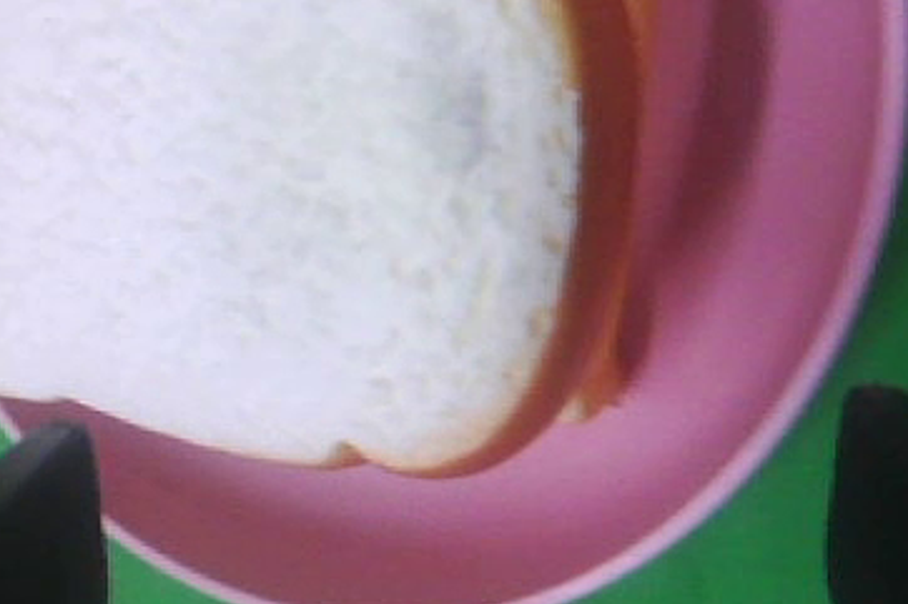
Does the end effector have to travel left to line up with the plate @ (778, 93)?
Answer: no
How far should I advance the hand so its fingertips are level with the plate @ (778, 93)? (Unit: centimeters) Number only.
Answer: 9.5
